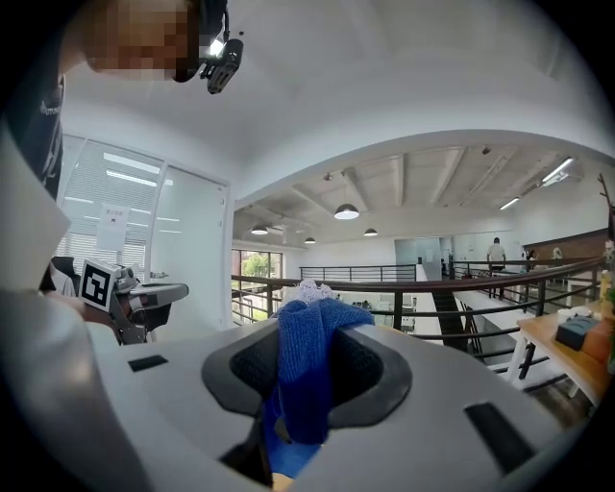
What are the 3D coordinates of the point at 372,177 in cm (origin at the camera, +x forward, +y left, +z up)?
(389.6, -187.6, 207.3)

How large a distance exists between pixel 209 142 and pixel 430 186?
609.6cm

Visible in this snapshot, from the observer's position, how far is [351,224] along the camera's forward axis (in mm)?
6663

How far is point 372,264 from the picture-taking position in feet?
20.299

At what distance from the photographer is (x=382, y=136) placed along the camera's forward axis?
1018 mm

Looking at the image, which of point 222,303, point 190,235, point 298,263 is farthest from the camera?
point 298,263

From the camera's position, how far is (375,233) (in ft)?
16.650

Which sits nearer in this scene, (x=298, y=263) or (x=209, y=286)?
(x=209, y=286)

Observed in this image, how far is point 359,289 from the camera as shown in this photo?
3.573 feet

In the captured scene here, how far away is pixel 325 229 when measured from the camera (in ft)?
23.845

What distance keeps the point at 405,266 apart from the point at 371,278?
1.591m

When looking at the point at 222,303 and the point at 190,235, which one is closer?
the point at 190,235

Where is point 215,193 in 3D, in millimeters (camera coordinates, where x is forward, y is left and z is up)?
(1856, 1382, 783)

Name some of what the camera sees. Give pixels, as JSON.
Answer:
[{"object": "cloth", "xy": [306, 370]}, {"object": "flowers", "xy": [308, 287]}]

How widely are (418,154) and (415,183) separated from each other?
1464 millimetres

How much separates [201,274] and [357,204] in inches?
214.58

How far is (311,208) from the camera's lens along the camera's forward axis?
5616 millimetres

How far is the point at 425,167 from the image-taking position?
3.092m
